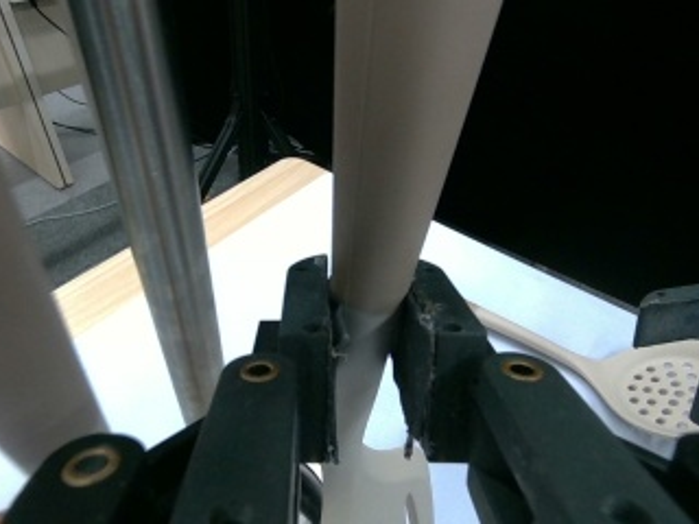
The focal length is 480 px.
From where this photo was taken, how far away is point (171, 167)? Answer in inches. Round it.
Answer:
4 in
Which is at a greater distance from the camera, the perforated spoon at (669, 383) or the spatula at (396, 140)?
Answer:
the perforated spoon
Let me know the depth of point (610, 455). Answer in inches. Round it.
Answer:
2 in
I want to know how far point (151, 97) is from the camera. Answer in inches. Round it.
Answer:
3 in
